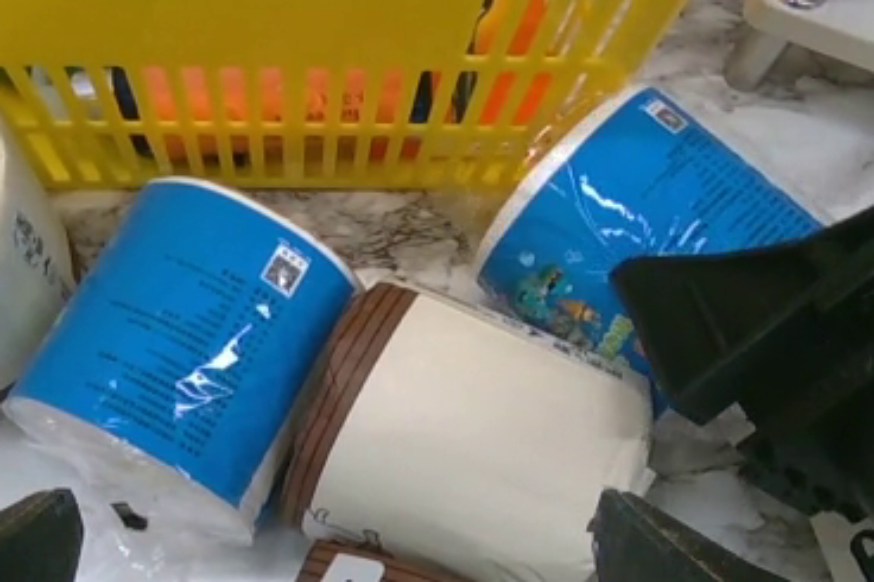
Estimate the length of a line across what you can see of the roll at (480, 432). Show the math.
True span ≈ 8.9 cm
Endpoints: (439, 563), (517, 321)
Apparent span = √((517 − 439)² + (563 − 321)²) = 254 px
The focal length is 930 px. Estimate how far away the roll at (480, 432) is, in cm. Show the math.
Distance from the camera = focal length × true span ÷ apparent span = 930 × 8.9 ÷ 254 = 32.6 cm
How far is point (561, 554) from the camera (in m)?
0.302
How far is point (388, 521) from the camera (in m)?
0.320
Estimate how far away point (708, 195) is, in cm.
35.1
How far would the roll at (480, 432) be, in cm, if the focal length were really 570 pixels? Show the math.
Distance from the camera = focal length × true span ÷ apparent span = 570 × 8.9 ÷ 254 = 20.0 cm
